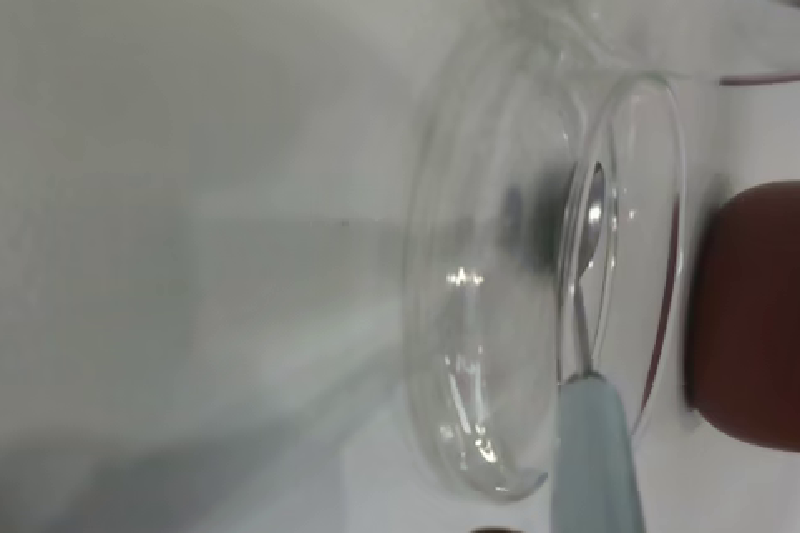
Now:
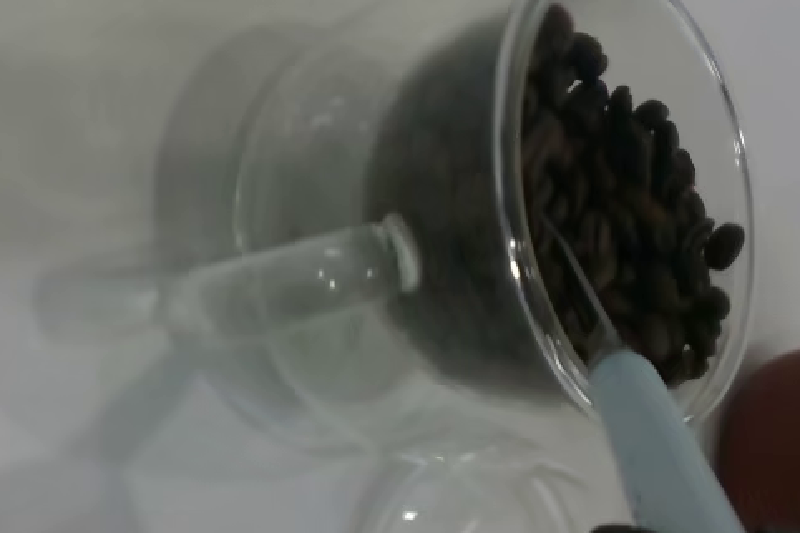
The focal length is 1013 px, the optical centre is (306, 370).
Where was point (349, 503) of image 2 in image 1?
[497, 125]
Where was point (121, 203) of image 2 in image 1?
out of view
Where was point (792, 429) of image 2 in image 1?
[787, 242]
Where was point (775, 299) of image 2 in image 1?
[743, 140]
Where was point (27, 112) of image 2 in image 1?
out of view
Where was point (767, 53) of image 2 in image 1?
out of view
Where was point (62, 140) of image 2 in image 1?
out of view
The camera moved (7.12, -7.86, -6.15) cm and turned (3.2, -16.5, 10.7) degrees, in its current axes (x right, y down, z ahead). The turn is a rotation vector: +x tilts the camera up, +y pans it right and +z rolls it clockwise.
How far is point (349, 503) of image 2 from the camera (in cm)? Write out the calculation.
Match in image 1: (497, 125)
Lens distortion: small
With the camera's turn undone = (497, 125) rotated by (-3.2, 16.5, -10.7) degrees = (769, 101)
Disparity in x = 769 - 349 = 420 px
Pixels from centre = 769 - 306 = 463 px
Depth = (focal length × move right - pixels from centre × move ahead) / disparity = (1013 × 7.12 - 463 × (-6.15)) / 420 = (7212.56 - (-2847.45)) / 420 = 10060.01 / 420 = 24.0 cm
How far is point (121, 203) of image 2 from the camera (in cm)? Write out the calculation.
Match in image 1: out of view, so can't triangulate
Estimated depth ≈ 20.5 cm
